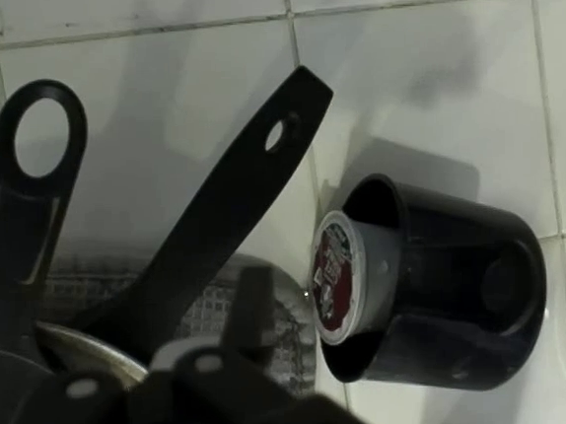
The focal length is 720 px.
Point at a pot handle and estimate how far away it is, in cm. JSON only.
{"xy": [217, 208], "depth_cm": 23.0}
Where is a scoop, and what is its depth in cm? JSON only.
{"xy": [20, 244], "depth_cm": 20.0}
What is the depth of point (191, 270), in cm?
23.0
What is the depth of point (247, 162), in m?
0.232
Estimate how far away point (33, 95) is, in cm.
20.0
